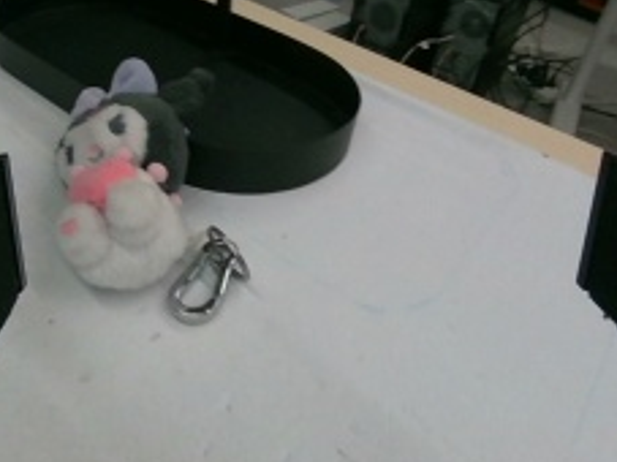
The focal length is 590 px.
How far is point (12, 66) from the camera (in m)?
0.40
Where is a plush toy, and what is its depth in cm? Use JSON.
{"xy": [123, 148], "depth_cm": 26.6}
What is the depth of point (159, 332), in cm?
24.7
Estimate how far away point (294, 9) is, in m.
2.25
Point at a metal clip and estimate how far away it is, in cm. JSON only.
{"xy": [218, 256], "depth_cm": 28.0}
